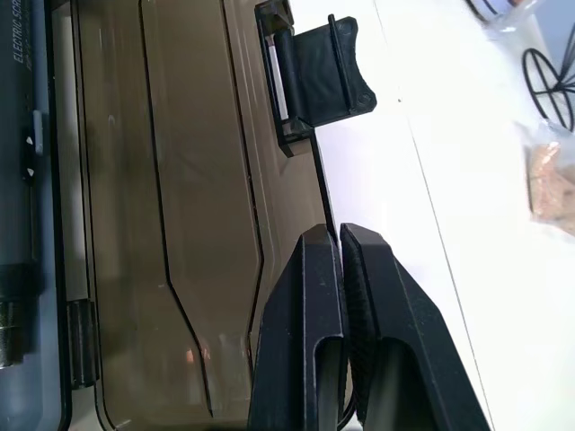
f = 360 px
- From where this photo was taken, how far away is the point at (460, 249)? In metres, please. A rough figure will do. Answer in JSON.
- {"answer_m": 0.28}
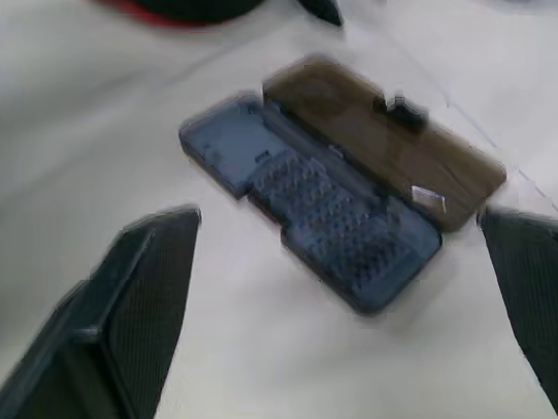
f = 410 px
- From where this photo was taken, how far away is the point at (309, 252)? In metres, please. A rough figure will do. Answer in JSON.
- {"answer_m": 0.26}
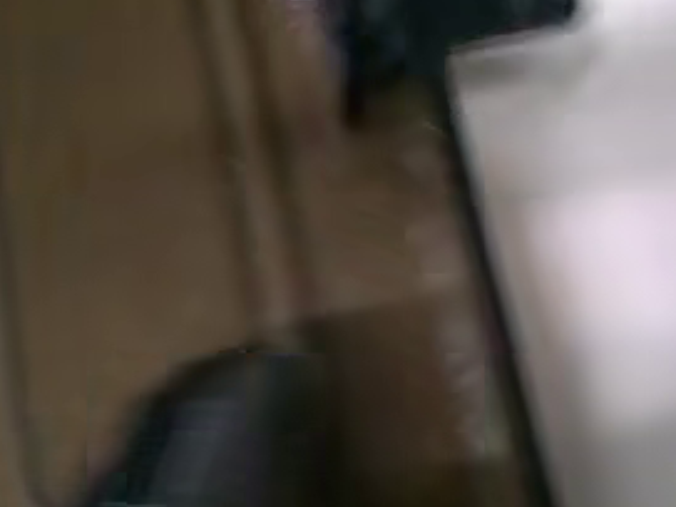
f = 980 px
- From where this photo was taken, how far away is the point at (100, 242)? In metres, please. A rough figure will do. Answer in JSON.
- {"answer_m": 0.11}
